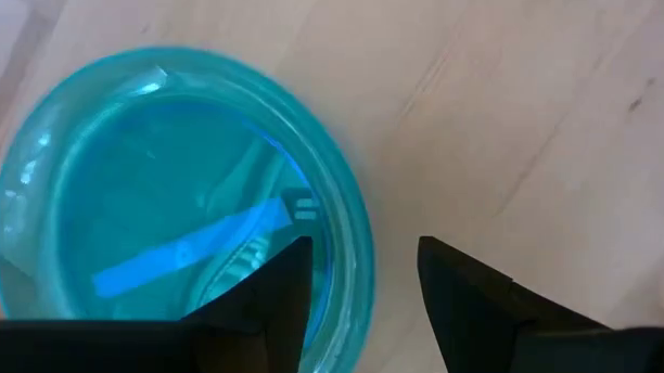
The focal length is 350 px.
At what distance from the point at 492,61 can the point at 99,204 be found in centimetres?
18.4

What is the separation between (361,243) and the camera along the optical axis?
0.493ft

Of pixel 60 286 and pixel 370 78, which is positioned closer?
pixel 370 78

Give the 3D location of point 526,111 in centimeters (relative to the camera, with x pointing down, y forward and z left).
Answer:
(-2.9, 13.6, -7.6)

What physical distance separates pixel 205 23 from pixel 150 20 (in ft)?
0.088

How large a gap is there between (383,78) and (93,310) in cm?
17.4

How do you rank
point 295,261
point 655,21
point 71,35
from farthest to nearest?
point 71,35 → point 655,21 → point 295,261

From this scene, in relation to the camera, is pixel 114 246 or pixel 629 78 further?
pixel 114 246

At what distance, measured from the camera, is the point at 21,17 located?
0.166 metres

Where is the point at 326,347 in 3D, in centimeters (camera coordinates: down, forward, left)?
(7.1, 15.4, 0.3)

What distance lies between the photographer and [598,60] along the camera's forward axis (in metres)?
0.130

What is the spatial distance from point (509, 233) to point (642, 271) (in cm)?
5.1

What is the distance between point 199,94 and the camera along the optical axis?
15.2cm

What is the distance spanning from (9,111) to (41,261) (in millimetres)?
76

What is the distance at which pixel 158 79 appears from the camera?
0.152 meters

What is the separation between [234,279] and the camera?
0.514 ft

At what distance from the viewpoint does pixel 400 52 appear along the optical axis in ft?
0.463

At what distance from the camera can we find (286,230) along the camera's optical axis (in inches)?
5.97

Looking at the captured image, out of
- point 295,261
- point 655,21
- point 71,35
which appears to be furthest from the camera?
point 71,35

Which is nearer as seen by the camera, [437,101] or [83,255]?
[437,101]

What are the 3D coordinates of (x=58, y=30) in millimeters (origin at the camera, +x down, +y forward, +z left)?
(-73, 164, 129)

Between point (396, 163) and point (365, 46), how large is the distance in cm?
4.9

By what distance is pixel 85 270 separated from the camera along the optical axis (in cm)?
16.9
